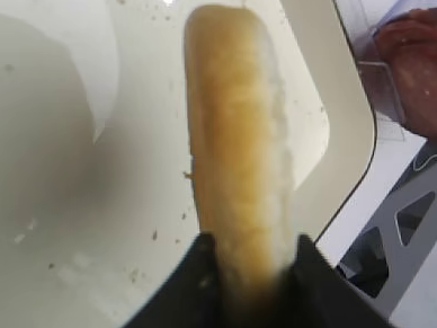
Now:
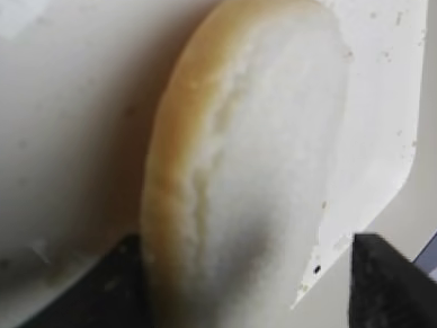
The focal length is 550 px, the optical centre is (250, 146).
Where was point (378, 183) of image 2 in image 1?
[291, 147]
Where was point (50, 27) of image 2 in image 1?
out of view
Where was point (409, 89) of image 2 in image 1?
[289, 61]
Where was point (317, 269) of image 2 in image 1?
hidden
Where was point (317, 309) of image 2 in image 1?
hidden
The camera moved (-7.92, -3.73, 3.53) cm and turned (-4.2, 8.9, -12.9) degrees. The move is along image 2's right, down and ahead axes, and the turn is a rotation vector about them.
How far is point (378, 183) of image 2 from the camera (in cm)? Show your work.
In image 1: (291, 147)
Lens distortion: small
With the camera's turn undone = (291, 147) rotated by (4.2, -8.9, 12.9) degrees = (209, 106)
Shift in x = 209 − 378 = -169 px
Pixels from centre = 209 − 250 = -41 px
Depth = (focal length × move right − pixels from centre × move ahead) ÷ shift = (550 × (-7.92) − (-41) × 3.53) ÷ (-169) = (-4356 − (-144.73)) ÷ (-169) = -4211.27 ÷ (-169) = 24.9 cm
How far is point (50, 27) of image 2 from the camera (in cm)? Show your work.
In image 1: out of view, so can't triangulate
Depth ≈ 10.4 cm
